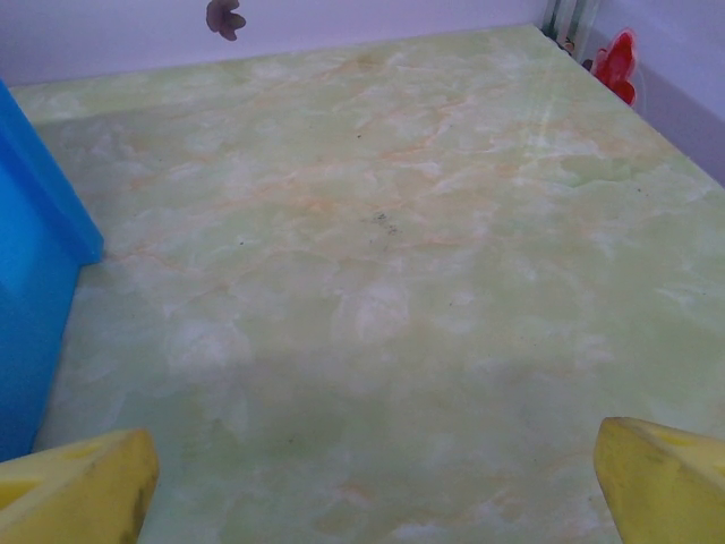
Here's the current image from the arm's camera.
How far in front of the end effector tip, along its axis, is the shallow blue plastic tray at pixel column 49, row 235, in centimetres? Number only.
11.1
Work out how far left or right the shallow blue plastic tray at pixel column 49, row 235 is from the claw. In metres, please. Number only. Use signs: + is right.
-0.141
